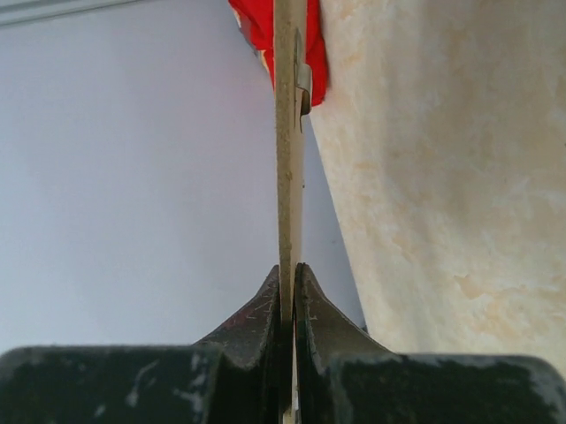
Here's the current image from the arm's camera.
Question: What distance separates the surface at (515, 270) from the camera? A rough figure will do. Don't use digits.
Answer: thirty-three centimetres

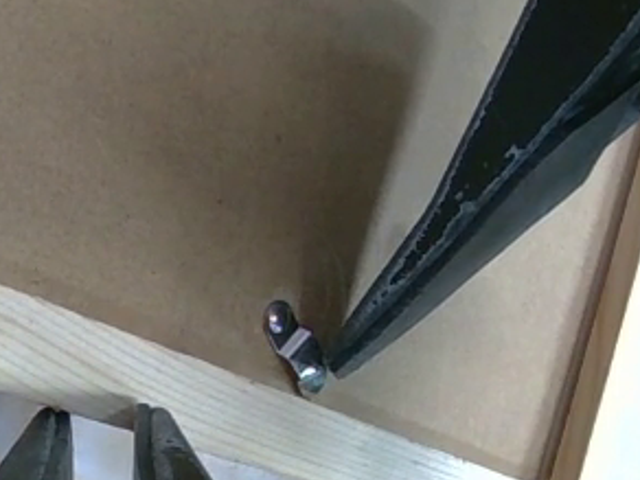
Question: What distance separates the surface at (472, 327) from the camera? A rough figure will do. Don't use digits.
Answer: twenty-three centimetres

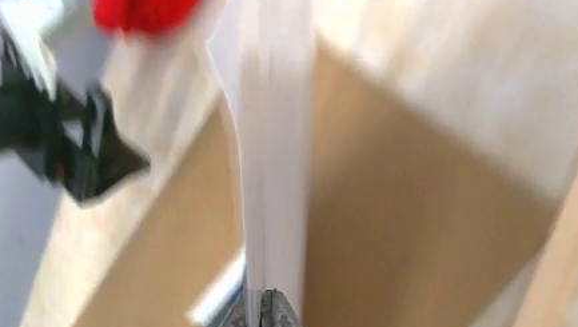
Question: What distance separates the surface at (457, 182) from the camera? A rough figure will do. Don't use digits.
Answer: forty centimetres

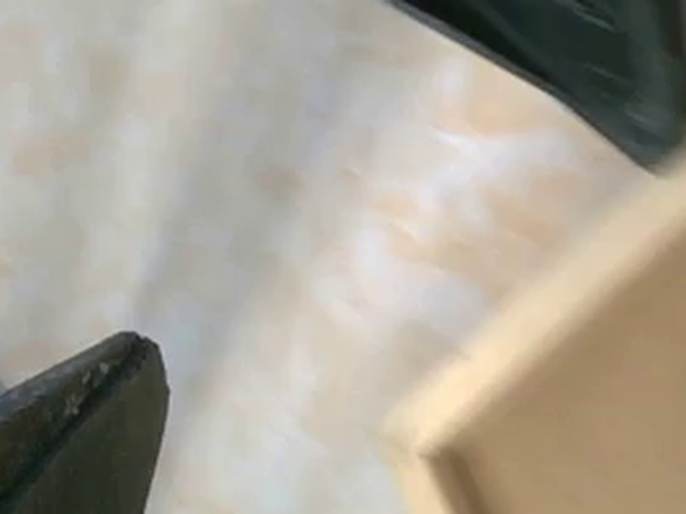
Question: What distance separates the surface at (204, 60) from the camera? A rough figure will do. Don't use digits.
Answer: forty-one centimetres

